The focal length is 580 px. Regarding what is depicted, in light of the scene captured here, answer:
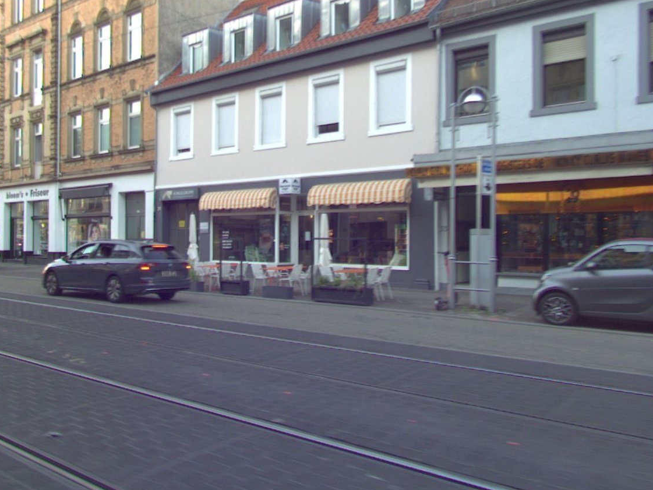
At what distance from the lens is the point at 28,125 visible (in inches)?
1144

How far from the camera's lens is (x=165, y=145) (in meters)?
23.3

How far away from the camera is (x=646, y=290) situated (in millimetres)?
10328

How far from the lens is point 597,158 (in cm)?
1307

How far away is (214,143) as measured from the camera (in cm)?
2178

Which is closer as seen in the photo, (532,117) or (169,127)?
(532,117)

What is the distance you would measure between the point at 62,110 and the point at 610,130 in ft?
79.0

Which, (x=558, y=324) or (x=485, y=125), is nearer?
(x=558, y=324)

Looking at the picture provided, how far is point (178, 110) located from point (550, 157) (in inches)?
580

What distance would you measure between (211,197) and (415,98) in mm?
8268

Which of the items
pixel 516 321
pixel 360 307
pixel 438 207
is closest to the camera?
pixel 516 321

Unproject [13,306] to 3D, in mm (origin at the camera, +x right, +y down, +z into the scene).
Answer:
(-6494, 1245, 11355)

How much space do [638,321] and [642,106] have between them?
6.00 meters

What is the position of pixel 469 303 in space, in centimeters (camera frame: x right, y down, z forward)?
(325, 131, 1410)

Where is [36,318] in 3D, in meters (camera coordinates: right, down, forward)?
(-5.14, 1.28, 9.80)

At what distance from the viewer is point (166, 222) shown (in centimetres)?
2357

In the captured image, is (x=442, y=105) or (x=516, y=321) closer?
(x=516, y=321)

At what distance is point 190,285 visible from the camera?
12774mm

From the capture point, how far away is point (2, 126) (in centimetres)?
3070

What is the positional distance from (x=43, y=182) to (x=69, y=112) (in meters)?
3.68

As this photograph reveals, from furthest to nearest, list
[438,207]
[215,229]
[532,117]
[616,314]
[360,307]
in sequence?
1. [215,229]
2. [438,207]
3. [532,117]
4. [360,307]
5. [616,314]

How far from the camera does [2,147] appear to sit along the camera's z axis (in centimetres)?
3069

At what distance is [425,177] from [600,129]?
4.07 m
